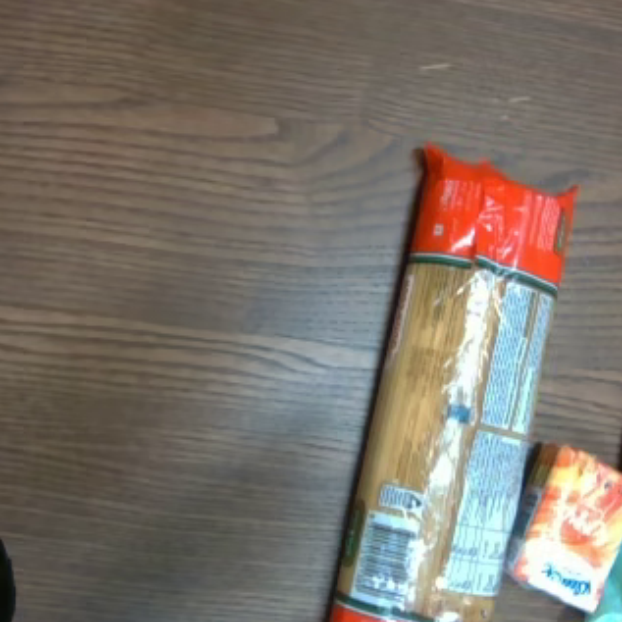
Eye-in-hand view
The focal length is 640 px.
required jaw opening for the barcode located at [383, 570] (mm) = 24
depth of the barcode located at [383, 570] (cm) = 31.6
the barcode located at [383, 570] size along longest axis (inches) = 1.5
